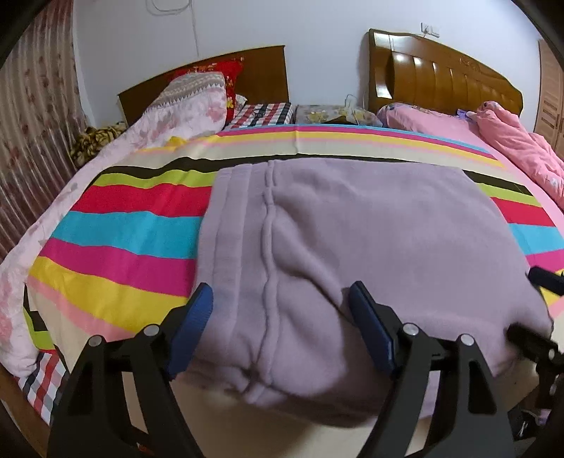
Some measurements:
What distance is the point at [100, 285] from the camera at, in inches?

7.0 inches.

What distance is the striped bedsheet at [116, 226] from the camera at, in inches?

9.4 inches.

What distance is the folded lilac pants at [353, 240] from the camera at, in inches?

5.2 inches.

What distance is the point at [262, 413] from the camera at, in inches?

4.2 inches.

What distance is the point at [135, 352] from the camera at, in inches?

2.2 inches.

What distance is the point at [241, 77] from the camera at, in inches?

50.3 inches.

